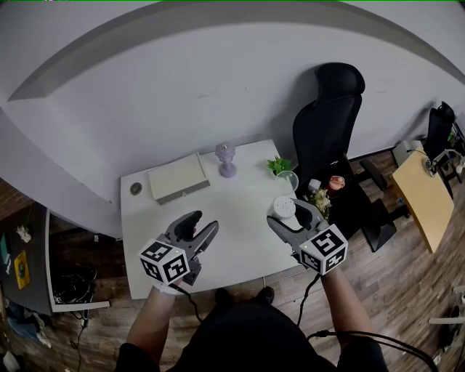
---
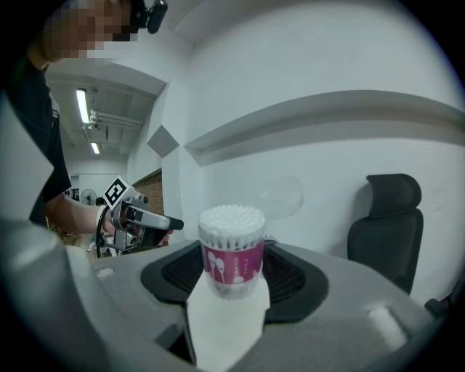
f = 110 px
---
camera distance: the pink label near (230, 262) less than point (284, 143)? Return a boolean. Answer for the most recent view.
True
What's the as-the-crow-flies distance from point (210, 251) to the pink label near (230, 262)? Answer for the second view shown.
0.018 metres
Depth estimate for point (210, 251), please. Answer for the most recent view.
0.078 metres
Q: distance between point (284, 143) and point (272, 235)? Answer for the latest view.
0.511 metres
